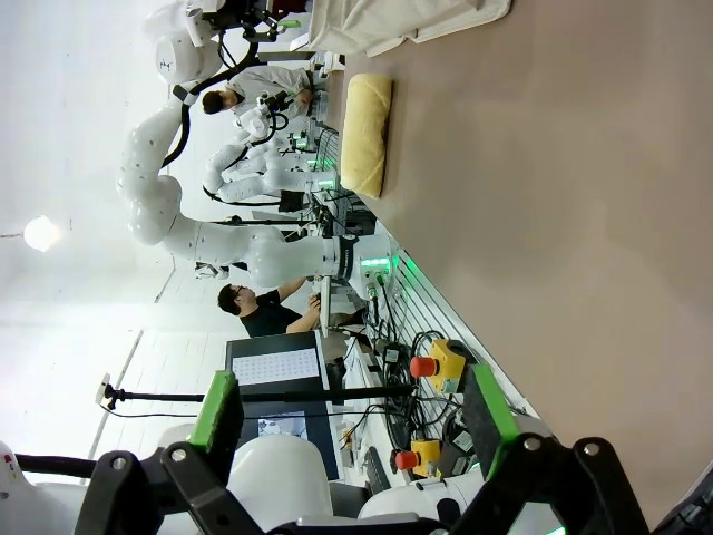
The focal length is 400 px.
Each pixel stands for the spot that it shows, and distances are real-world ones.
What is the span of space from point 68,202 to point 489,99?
245.32 inches

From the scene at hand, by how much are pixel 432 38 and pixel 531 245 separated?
0.35 m

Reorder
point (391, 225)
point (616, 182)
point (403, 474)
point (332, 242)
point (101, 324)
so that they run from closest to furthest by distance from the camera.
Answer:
point (616, 182)
point (391, 225)
point (403, 474)
point (332, 242)
point (101, 324)

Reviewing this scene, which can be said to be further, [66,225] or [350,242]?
[66,225]

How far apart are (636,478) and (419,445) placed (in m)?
0.64

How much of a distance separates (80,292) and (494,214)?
605.0 cm

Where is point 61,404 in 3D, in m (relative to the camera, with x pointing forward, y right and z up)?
(3.286, -3.096, -1.347)

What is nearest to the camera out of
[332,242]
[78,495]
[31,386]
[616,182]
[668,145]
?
[668,145]

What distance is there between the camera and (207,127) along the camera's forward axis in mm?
5020

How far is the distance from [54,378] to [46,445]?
36.90 inches

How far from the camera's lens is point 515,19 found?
304 mm

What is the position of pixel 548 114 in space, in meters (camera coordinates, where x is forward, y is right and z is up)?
(0.280, 0.152, 0.128)

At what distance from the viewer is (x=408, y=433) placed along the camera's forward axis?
35.44 inches

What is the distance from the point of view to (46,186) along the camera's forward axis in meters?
4.58

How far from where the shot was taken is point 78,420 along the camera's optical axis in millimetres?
3191

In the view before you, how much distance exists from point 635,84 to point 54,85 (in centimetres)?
649.8

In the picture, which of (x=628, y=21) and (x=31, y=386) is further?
(x=31, y=386)

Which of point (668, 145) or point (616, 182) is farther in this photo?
point (616, 182)

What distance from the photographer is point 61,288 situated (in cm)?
478.7

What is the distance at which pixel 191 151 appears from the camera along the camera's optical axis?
16.757 ft

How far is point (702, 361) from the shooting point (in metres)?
0.15

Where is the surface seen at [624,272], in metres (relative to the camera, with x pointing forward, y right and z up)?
(0.214, 0.166, 0.002)

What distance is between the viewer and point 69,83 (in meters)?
4.20
